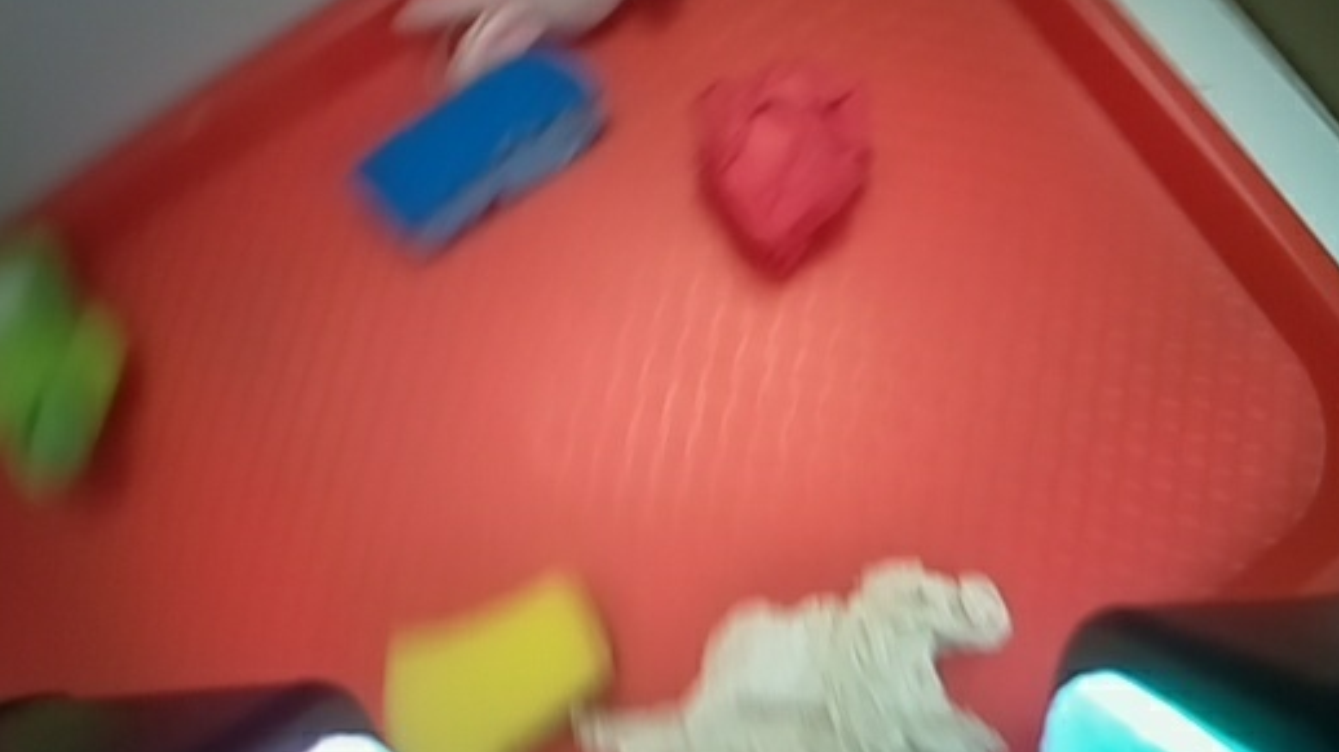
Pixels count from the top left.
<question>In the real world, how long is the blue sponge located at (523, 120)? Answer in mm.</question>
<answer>76 mm.</answer>
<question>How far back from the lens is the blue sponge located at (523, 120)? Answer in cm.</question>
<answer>26.1 cm.</answer>
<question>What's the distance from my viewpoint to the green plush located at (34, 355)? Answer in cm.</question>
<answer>24.6 cm.</answer>
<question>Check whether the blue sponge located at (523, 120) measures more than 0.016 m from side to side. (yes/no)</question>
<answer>Yes.</answer>
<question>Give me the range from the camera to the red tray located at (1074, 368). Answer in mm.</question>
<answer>247 mm.</answer>
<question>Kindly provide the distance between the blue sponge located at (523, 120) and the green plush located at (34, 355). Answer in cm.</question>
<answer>16.7 cm.</answer>
